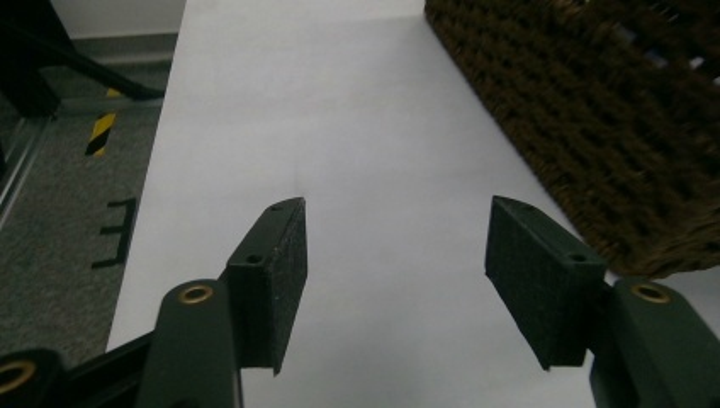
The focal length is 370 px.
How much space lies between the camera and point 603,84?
14.7cm

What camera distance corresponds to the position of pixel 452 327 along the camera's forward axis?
0.460ft

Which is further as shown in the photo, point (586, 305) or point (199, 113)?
point (199, 113)

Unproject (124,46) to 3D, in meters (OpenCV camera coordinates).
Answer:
(-0.846, -0.566, 1.318)

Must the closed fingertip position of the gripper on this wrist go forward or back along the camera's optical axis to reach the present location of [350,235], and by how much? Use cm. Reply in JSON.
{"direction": "forward", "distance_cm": 5.3}

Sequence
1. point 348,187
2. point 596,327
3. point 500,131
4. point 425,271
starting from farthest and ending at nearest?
point 500,131 > point 348,187 > point 425,271 > point 596,327

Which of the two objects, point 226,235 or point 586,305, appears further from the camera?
point 226,235

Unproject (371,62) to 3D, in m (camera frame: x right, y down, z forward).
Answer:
(0.009, -0.100, 0.259)

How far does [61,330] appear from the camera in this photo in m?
0.732

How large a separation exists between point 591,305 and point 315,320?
97mm

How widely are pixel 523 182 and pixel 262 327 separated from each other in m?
0.162

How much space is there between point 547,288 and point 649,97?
10.3 centimetres

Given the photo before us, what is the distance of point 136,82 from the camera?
45.66 inches

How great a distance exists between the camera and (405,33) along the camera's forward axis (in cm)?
29.0

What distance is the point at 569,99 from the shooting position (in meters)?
0.163

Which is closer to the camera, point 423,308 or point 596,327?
point 596,327

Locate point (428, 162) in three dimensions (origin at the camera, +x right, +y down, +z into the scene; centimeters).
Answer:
(3.7, -2.2, 19.7)

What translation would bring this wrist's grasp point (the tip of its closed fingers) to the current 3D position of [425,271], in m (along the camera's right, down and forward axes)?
(0.017, 0.022, 0.043)

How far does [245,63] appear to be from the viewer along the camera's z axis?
9.91 inches

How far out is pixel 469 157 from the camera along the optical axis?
0.201 metres

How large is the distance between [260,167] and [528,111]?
0.142 meters

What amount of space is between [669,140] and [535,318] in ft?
0.314

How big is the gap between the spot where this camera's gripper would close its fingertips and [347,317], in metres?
0.050

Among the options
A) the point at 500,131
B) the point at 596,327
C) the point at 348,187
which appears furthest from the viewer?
the point at 500,131

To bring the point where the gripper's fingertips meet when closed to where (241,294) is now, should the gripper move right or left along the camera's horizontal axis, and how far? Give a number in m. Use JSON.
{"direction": "left", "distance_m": 0.033}

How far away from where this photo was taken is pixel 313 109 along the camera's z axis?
223mm

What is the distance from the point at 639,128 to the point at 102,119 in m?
1.372
